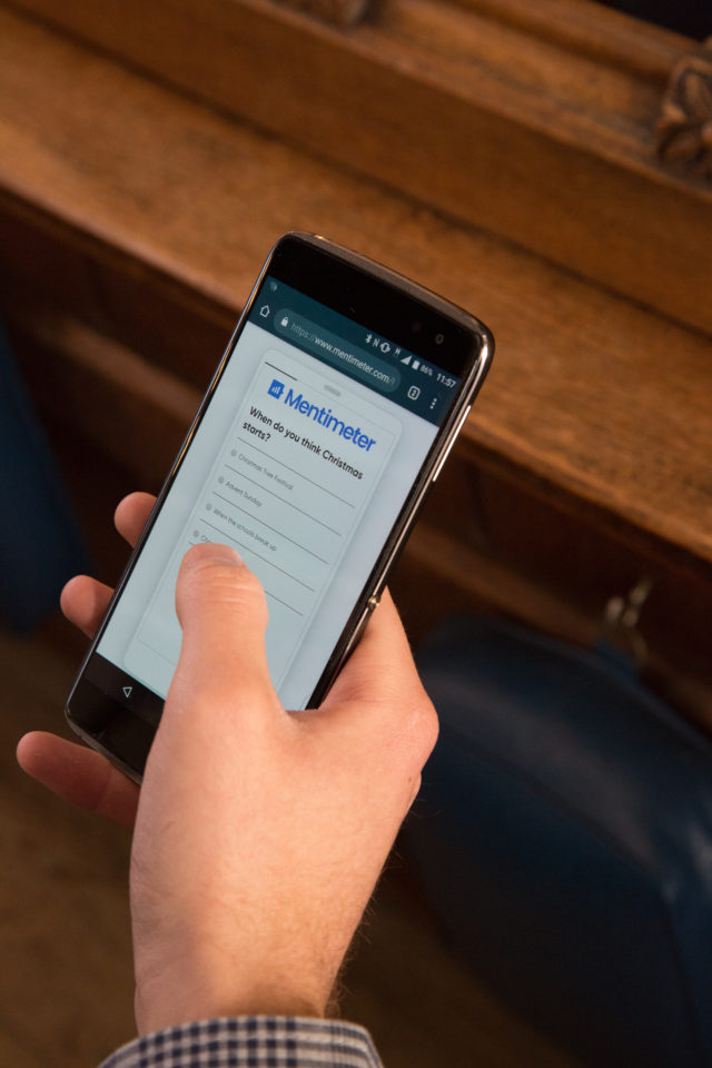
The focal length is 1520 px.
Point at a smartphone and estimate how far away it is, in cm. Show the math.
Location: (294, 477)
Edges: (116, 762), (409, 282)
Size in pixels = √((409 - 116)² + (762 - 282)²) = 562 px
Real size ≈ 14.8 cm
Distance = focal length · real size / size in pixels = 1520 · 14.8 / 562 = 40.0 cm
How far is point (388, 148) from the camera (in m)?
0.48
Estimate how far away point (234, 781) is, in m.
0.34
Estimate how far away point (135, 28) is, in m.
0.51
